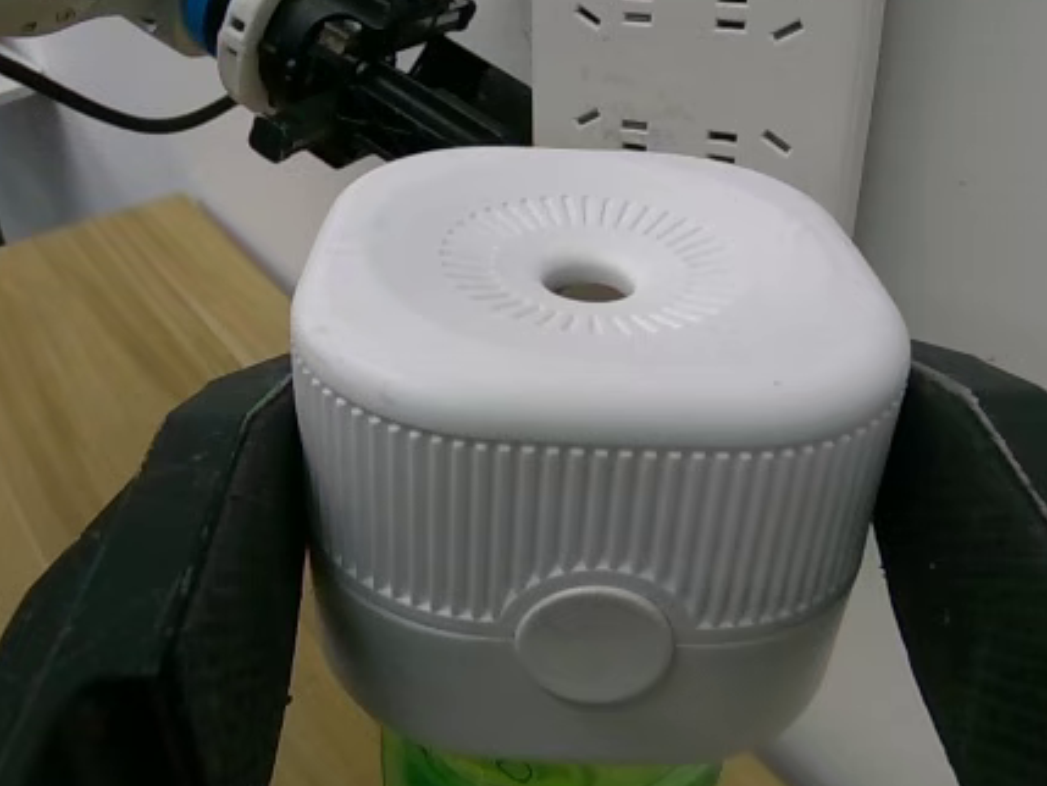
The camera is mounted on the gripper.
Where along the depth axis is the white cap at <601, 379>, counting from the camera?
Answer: 7.1 cm
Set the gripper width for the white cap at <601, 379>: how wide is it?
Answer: 4.8 cm
